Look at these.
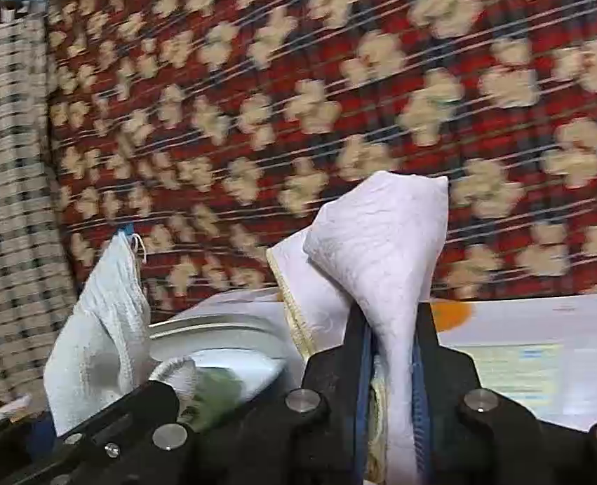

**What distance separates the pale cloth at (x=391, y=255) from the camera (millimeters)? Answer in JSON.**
{"value_mm": 105}

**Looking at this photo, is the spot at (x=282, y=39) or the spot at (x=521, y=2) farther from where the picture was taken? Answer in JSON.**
{"value": "spot at (x=282, y=39)"}

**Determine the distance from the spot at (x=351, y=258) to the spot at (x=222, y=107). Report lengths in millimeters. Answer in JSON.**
{"value_mm": 562}

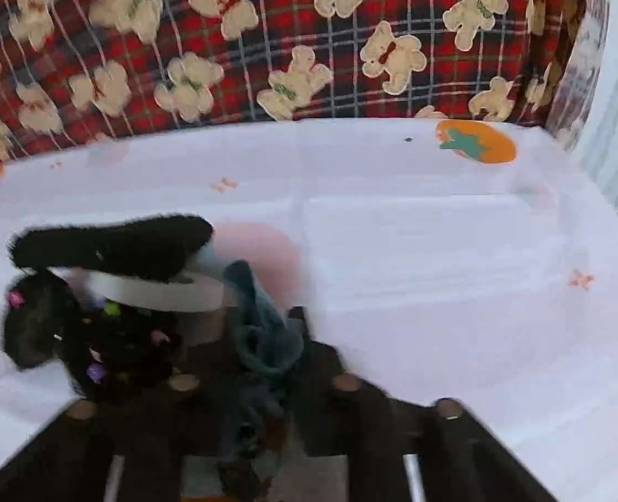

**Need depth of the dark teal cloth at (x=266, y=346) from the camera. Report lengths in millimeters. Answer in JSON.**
{"value_mm": 85}

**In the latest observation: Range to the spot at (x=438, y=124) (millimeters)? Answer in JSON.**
{"value_mm": 324}

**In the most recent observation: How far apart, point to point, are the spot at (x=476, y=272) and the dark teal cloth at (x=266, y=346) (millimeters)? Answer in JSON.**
{"value_mm": 155}

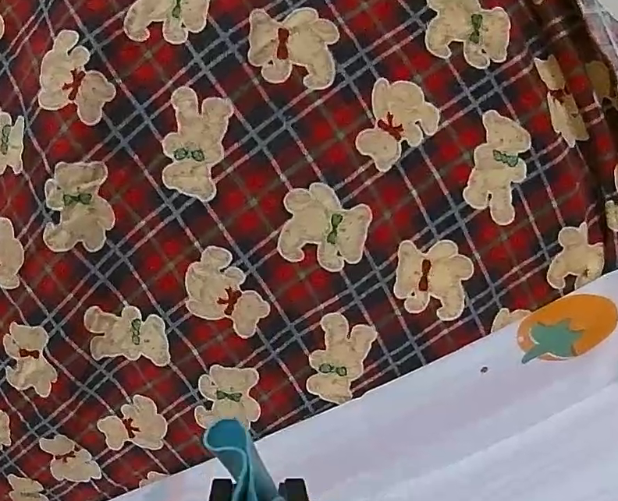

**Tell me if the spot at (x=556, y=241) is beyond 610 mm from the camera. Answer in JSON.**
{"value": false}

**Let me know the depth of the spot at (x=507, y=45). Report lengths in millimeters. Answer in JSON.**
{"value_mm": 336}

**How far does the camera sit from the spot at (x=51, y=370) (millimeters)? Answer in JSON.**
{"value_mm": 372}

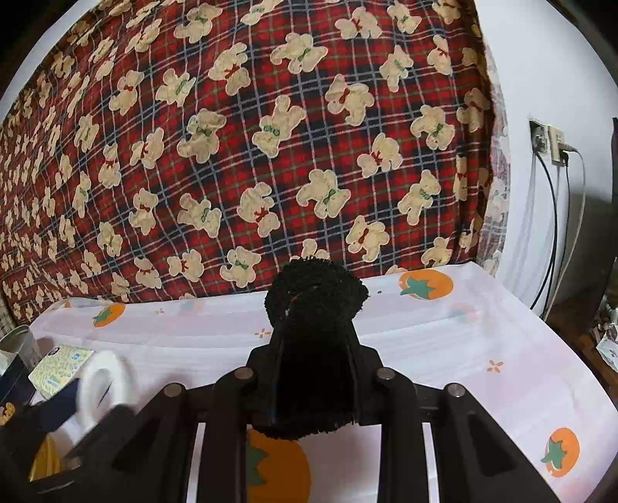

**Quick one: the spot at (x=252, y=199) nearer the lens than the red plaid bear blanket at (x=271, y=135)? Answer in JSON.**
{"value": false}

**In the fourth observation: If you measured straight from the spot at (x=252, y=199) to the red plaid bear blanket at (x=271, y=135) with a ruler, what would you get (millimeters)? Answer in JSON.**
{"value_mm": 92}

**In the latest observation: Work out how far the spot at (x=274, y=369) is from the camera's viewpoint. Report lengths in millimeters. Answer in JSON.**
{"value_mm": 81}

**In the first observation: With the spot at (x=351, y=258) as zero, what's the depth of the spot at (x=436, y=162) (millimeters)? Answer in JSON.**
{"value_mm": 354}

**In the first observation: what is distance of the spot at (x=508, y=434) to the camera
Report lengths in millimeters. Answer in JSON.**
{"value_mm": 63}

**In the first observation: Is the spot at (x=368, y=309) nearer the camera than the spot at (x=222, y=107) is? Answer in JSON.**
{"value": true}

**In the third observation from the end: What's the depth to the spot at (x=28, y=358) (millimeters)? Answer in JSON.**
{"value_mm": 118}

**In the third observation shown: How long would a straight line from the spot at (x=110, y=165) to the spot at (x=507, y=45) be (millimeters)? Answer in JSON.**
{"value_mm": 320}

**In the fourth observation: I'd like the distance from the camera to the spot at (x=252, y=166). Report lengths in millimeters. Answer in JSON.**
{"value_mm": 292}

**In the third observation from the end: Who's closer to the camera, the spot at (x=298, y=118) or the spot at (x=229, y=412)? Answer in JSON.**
{"value": "spot at (x=229, y=412)"}

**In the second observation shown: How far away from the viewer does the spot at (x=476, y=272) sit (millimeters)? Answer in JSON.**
{"value_mm": 189}

